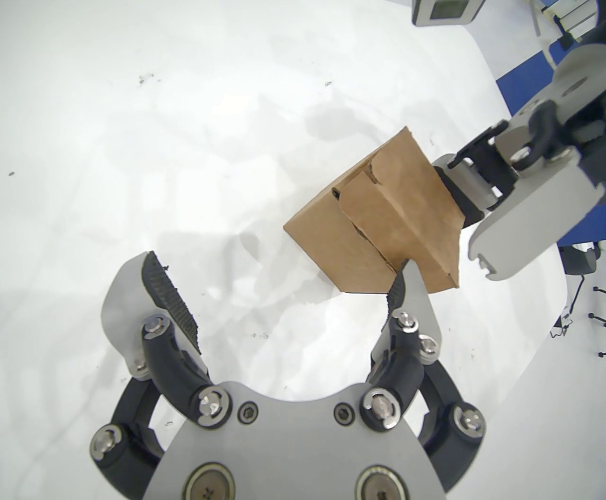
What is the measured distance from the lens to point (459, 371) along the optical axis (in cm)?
25.3

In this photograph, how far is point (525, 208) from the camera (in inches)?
3.49

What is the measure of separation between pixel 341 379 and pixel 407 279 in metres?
0.13

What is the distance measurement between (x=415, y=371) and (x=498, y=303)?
1.123 ft

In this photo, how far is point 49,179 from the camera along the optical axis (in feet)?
0.44

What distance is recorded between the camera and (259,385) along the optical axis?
0.550 feet

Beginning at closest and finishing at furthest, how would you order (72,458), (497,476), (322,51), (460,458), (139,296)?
(460,458), (139,296), (72,458), (322,51), (497,476)

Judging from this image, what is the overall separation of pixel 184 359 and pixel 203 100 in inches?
7.91

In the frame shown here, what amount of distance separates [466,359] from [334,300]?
0.20m

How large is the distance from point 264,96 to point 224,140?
0.210 ft

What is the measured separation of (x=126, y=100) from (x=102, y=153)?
47mm

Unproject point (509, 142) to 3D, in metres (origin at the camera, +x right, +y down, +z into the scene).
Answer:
(0.122, -0.065, 0.119)

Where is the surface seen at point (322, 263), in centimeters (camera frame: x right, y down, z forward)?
(2.3, 0.6, 19.1)

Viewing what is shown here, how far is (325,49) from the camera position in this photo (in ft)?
0.80

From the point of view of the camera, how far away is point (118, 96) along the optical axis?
0.16 metres

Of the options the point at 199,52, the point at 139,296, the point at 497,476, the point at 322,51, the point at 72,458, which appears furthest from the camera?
the point at 497,476

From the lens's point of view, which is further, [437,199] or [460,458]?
[437,199]

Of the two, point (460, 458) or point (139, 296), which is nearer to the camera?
point (460, 458)

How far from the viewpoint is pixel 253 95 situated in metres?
0.20

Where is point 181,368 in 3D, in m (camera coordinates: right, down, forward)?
(-0.033, 0.033, 0.065)

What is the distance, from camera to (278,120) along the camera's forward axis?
8.16 inches

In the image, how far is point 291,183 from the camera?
0.666 feet

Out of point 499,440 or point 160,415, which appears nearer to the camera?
point 160,415
